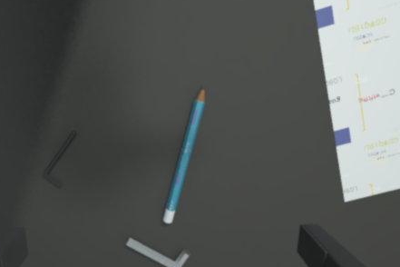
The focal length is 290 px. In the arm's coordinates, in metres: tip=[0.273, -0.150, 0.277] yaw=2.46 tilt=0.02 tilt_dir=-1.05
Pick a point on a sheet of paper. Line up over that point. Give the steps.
Sheet of paper: pixel (387, 79)
Where the gripper would land: (165, 129)
Error right in the picture ≈ 0.210 m
Error up in the picture ≈ 0.047 m
Picture right, in the arm's axes = (cos(yaw), sin(yaw)) = (cos(2.46), sin(2.46)) = (-0.777, 0.630)
Picture up, in the arm's axes = (-sin(yaw), cos(yaw)) = (-0.630, -0.777)
Move = error right × picture right + error up × picture up = 0.210 × (-0.777, 0.630) + 0.047 × (-0.630, -0.777) = (-0.193, 0.096) m
Target = tip + move = (0.273, -0.150) + (-0.193, 0.096) = (0.080, -0.054) m
Distance to move = √((-0.193)² + 0.096²) = 0.216 m
Lined up to begin with (within 0.02 m)? 0.216 ≥ 0.02, so no
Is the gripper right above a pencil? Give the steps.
Pencil: pixel (184, 156)
Where the gripper would land: (165, 129)
Error right in the picture ≈ 0.018 m
Error up in the picture ≈ -0.025 m
Picture right, in the arm's axes = (cos(yaw), sin(yaw)) = (cos(2.46), sin(2.46)) = (-0.777, 0.630)
Picture up, in the arm's axes = (-sin(yaw), cos(yaw)) = (-0.630, -0.777)
Move = error right × picture right + error up × picture up = 0.018 × (-0.777, 0.630) + (-0.025) × (-0.630, -0.777) = (0.002, 0.031) m
Target = tip + move = (0.273, -0.150) + (0.002, 0.031) = (0.275, -0.119) m
Distance to move = √(0.002² + 0.031²) = 0.031 m
Lined up (within 0.02 m)? 0.031 ≥ 0.02, so no
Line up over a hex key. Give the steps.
Hex key: pixel (159, 256)
Where the gripper would land: (165, 129)
Error right in the picture ≈ -0.009 m
Error up in the picture ≈ -0.141 m
Picture right, in the arm's axes = (cos(yaw), sin(yaw)) = (cos(2.46), sin(2.46)) = (-0.777, 0.630)
Picture up, in the arm's axes = (-sin(yaw), cos(yaw)) = (-0.630, -0.777)
Move = error right × picture right + error up × picture up = -0.009 × (-0.777, 0.630) + (-0.141) × (-0.630, -0.777) = (0.096, 0.104) m
Target = tip + move = (0.273, -0.150) + (0.096, 0.104) = (0.369, -0.046) m
Distance to move = √(0.096² + 0.104²) = 0.142 m
Lined up to begin with (within 0.02 m)? 0.142 ≥ 0.02, so no
